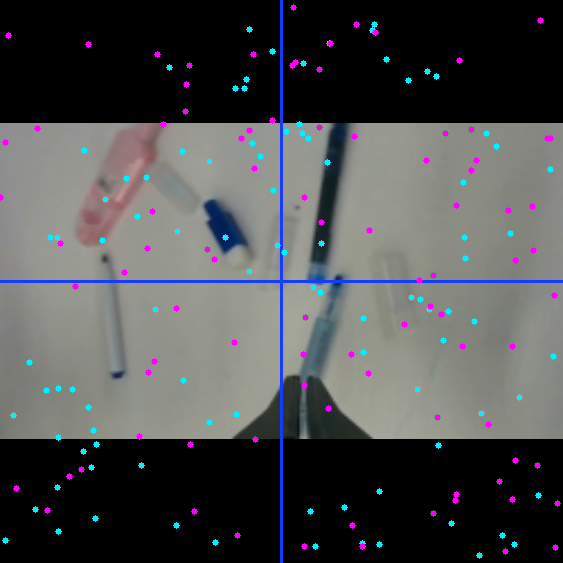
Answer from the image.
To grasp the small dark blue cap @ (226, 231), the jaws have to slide left.
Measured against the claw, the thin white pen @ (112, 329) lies left.
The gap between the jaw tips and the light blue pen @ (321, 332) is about 77 mm.
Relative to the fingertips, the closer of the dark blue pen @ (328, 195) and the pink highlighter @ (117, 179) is the dark blue pen.
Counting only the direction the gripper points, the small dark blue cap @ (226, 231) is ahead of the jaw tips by 115 mm.
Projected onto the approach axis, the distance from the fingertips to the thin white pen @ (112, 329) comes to 107 mm.
